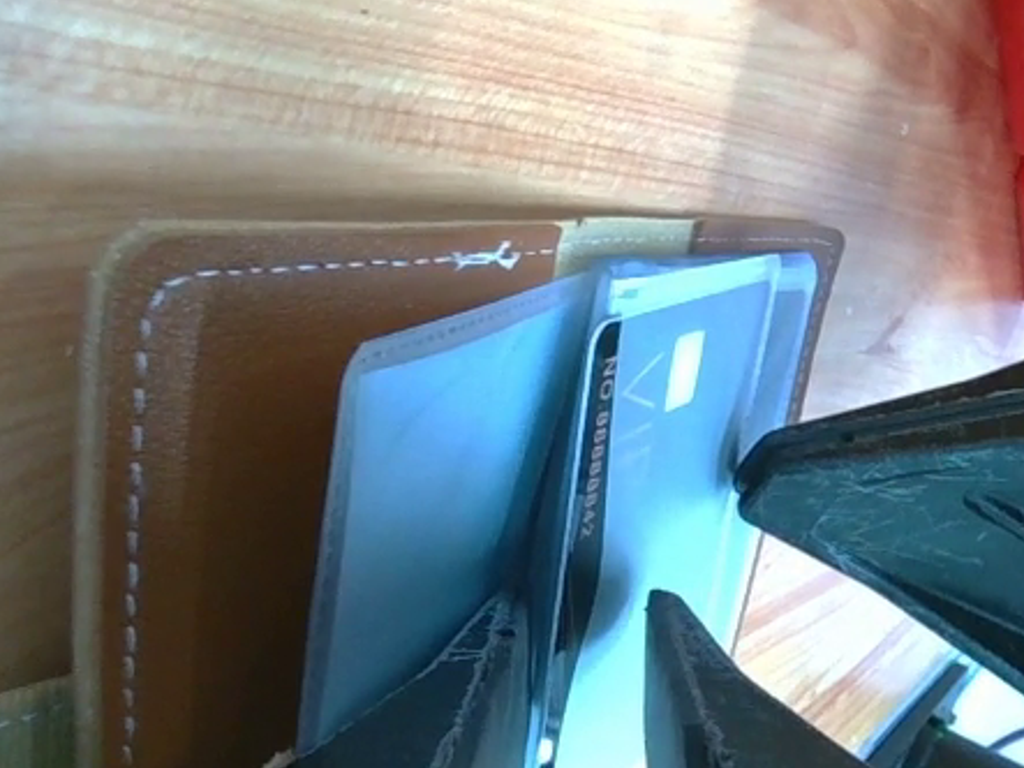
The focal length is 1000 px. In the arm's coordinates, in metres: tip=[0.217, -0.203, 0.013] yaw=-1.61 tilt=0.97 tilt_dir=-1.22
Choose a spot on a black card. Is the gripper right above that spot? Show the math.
Black card: pixel (592, 470)
Going straight down, the gripper lands at: (581, 607)
Offset right in the picture ~ 0.000 m
Offset up in the picture ~ 0.025 m
Picture right, in the arm's axes = (cos(yaw), sin(yaw)) = (cos(-1.61), sin(-1.61)) = (-0.039, -0.999)
Picture up, in the arm's axes = (-sin(yaw), cos(yaw)) = (0.999, -0.039)
Move = offset right * picture right + offset up * picture up = 0.000 * (-0.039, -0.999) + 0.025 * (0.999, -0.039) = (0.025, -0.001) m
Goal = tip + move = (0.217, -0.203) + (0.025, -0.001) = (0.242, -0.204) m
Distance to move = sqrt(0.025**2 + (-0.001)**2) = 0.025 m
Lined up (within 0.02 m)? 0.025 >= 0.02, so no
